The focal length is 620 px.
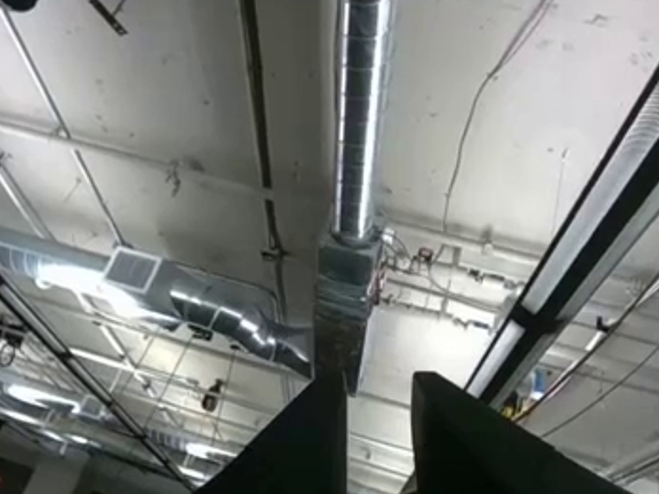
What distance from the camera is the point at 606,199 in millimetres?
1685

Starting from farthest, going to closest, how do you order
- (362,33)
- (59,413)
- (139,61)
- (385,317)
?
(59,413)
(385,317)
(139,61)
(362,33)

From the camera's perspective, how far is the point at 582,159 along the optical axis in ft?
7.73

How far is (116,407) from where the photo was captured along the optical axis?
5.06m

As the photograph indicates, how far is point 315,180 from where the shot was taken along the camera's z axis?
280.8 centimetres

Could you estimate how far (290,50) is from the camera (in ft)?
7.47

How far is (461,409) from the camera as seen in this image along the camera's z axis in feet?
0.28

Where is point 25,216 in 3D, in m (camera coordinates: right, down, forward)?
(-1.799, -0.176, 3.623)

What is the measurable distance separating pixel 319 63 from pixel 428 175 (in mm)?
676

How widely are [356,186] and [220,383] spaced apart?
3003 millimetres

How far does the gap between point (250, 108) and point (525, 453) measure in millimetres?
2562

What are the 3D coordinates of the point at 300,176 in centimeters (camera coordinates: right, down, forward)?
(-13.5, -31.2, 281.3)

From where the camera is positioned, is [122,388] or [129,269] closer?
[129,269]

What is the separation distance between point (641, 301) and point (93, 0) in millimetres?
2615

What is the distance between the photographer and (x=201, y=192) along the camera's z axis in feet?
10.12

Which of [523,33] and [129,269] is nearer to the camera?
[523,33]

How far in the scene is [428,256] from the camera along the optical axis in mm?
2993

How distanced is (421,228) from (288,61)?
3.320 ft

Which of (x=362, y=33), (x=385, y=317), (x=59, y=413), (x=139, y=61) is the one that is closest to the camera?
(x=362, y=33)

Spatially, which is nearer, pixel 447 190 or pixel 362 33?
pixel 362 33

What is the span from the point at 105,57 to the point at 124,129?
1.307 feet

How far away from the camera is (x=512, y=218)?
269.2cm

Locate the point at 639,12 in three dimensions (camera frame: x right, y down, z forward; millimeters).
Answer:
(918, -694, 1868)
